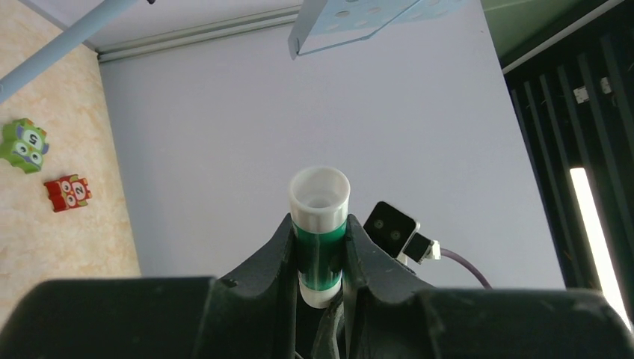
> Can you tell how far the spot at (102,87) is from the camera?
76.6 centimeters
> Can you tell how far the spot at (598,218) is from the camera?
193.4 centimeters
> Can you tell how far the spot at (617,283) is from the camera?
189.3 centimeters
